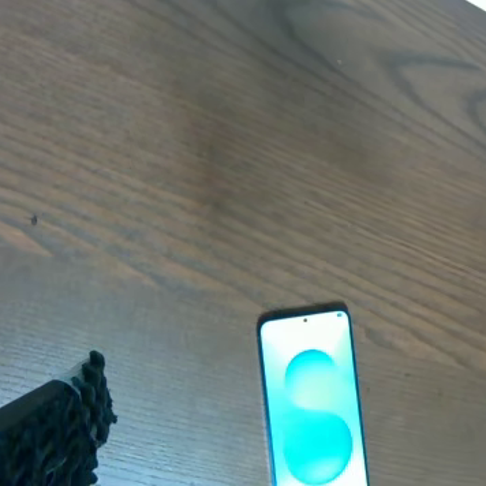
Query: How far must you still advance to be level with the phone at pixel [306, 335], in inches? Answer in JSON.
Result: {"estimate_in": 8.0}
